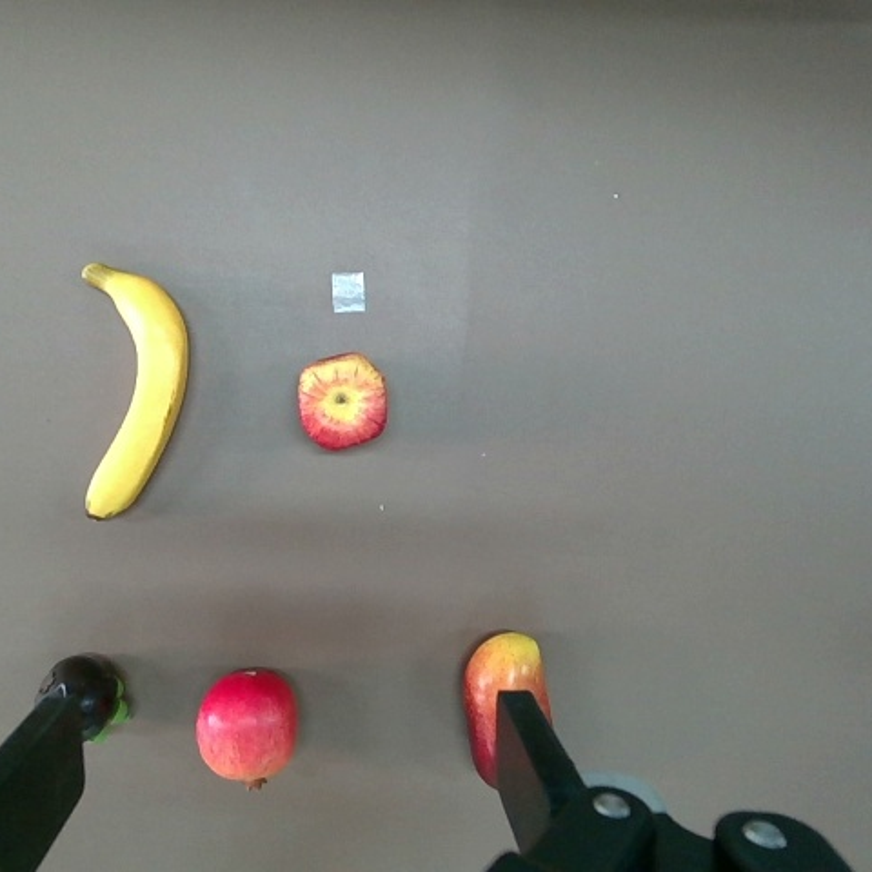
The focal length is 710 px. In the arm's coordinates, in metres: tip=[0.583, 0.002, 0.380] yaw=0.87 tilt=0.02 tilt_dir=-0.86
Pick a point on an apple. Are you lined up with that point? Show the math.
Apple: pixel (342, 389)
Spot straight below the gripper: (326, 472)
Error right in the picture ≈ 0.013 m
Error up in the picture ≈ 0.066 m
Picture right, in the arm's axes = (cos(yaw), sin(yaw)) = (cos(0.87), sin(0.87)) = (0.645, 0.764)
Picture up, in the arm's axes = (-sin(yaw), cos(yaw)) = (-0.764, 0.645)
Move = error right * picture right + error up * picture up = 0.013 * (0.645, 0.764) + 0.066 * (-0.764, 0.645) = (-0.042, 0.053) m
Target = tip + move = (0.583, 0.002) + (-0.042, 0.053) = (0.541, 0.055) m
Distance to move = sqrt((-0.042)^2 + 0.053^2) = 0.068 m
Lined up (within 0.02 m)? 0.068 >= 0.02, so no
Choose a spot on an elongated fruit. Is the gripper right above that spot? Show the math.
Elongated fruit: pixel (148, 309)
Spot straight below the gripper: (326, 472)
Error right in the picture ≈ -0.126 m
Error up in the picture ≈ 0.126 m
Picture right, in the arm's axes = (cos(yaw), sin(yaw)) = (cos(0.87), sin(0.87)) = (0.645, 0.764)
Picture up, in the arm's axes = (-sin(yaw), cos(yaw)) = (-0.764, 0.645)
Move = error right * picture right + error up * picture up = -0.126 * (0.645, 0.764) + 0.126 * (-0.764, 0.645) = (-0.178, -0.015) m
Target = tip + move = (0.583, 0.002) + (-0.178, -0.015) = (0.405, -0.013) m
Distance to move = sqrt((-0.178)^2 + (-0.015)^2) = 0.179 m
Lined up (within 0.02 m)? 0.179 >= 0.02, so no
